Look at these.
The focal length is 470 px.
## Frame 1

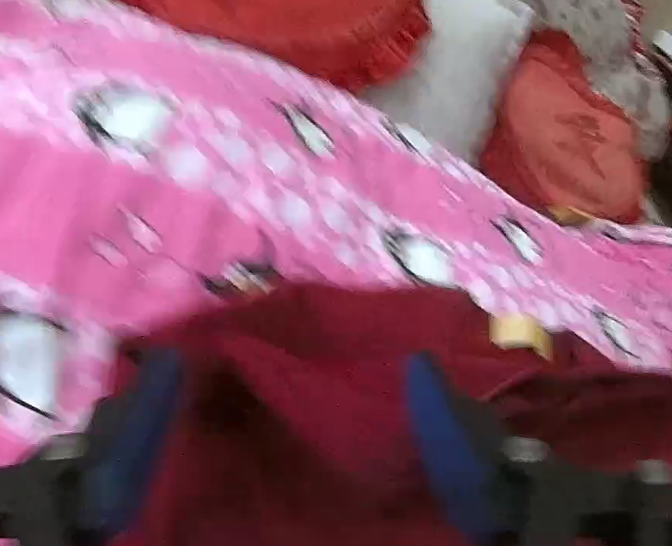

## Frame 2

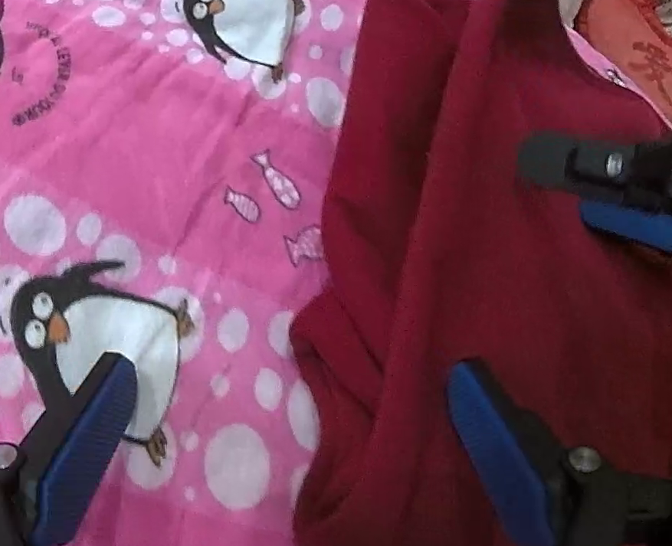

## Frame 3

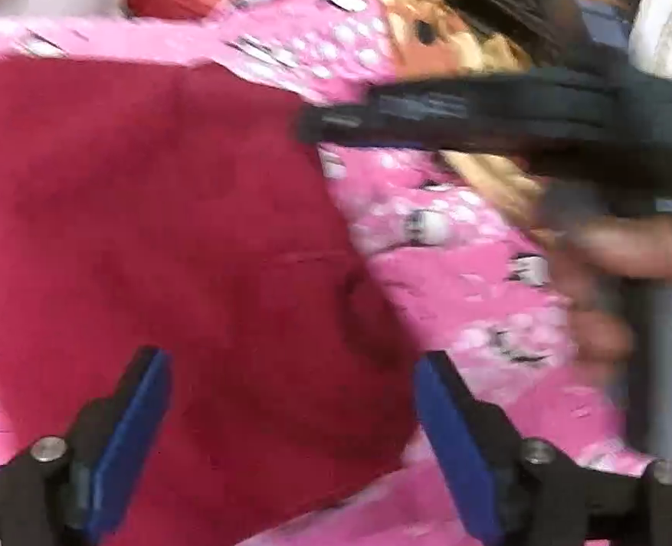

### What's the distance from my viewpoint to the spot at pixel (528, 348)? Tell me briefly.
About 318 millimeters.

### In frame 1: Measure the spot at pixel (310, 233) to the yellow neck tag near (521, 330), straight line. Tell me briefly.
Looks like 128 millimeters.

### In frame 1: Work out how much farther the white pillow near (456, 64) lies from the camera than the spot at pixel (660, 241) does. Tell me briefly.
111 millimeters more distance.

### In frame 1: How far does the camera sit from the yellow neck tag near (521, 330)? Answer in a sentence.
Its depth is about 246 millimeters.

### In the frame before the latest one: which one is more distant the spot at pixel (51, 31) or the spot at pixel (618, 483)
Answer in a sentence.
The spot at pixel (51, 31) is the more distant one.

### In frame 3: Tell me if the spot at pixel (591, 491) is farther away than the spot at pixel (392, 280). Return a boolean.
False

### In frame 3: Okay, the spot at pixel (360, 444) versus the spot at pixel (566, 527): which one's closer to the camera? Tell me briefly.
The spot at pixel (566, 527), it seems.

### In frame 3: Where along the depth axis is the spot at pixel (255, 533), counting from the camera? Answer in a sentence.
I'd say 182 millimeters.

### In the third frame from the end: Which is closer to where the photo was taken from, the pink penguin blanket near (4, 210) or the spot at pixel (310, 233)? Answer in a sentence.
The nearer one is the pink penguin blanket near (4, 210).

